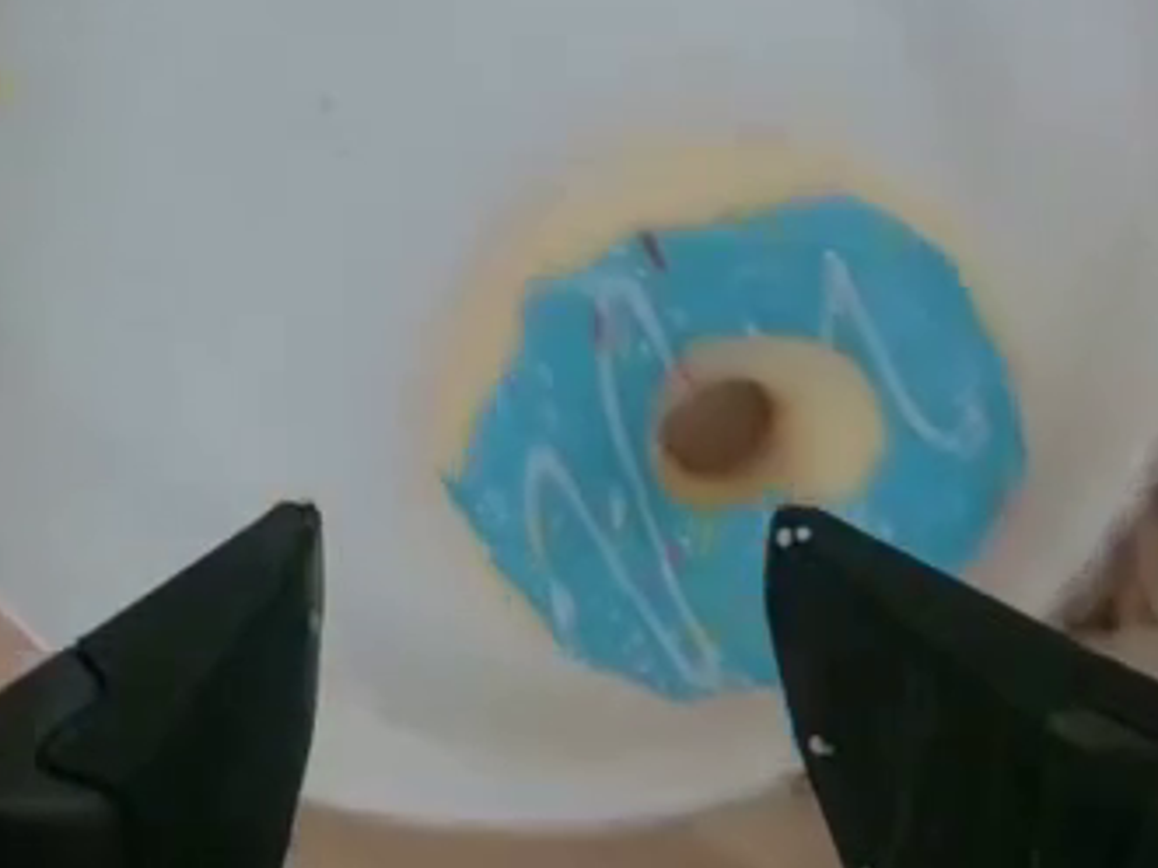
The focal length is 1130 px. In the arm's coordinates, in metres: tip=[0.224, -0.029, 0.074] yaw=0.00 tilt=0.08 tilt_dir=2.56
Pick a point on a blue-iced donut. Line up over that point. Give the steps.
Blue-iced donut: pixel (739, 439)
Spot straight below the gripper: (557, 414)
Error right in the picture ≈ 0.026 m
Error up in the picture ≈ -0.005 m
Picture right, in the arm's axes = (cos(yaw), sin(yaw)) = (cos(0.00), sin(0.00)) = (1.000, 0.000)
Picture up, in the arm's axes = (-sin(yaw), cos(yaw)) = (0.000, 1.000)
Move = error right × picture right + error up × picture up = 0.026 × (1.000, 0.000) + (-0.005) × (0.000, 1.000) = (0.026, -0.005) m
Goal = tip + move = (0.224, -0.029) + (0.026, -0.005) = (0.250, -0.034) m
Length of the move = √(0.026² + (-0.005)²) = 0.026 m
Lined up already (within 0.02 m)? 0.026 ≥ 0.02, so no
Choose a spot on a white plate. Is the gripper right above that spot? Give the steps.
White plate: pixel (211, 173)
Spot straight below the gripper: (557, 414)
Error right in the picture ≈ -0.053 m
Error up in the picture ≈ 0.028 m
Picture right, in the arm's axes = (cos(yaw), sin(yaw)) = (cos(0.00), sin(0.00)) = (1.000, 0.000)
Picture up, in the arm's axes = (-sin(yaw), cos(yaw)) = (0.000, 1.000)
Move = error right × picture right + error up × picture up = -0.053 × (1.000, 0.000) + 0.028 × (0.000, 1.000) = (-0.053, 0.028) m
Goal = tip + move = (0.224, -0.029) + (-0.053, 0.028) = (0.171, -0.001) m
Length of the move = √((-0.053)² + 0.028²) = 0.060 m
Lined up (within 0.02 m)? 0.060 ≥ 0.02, so no
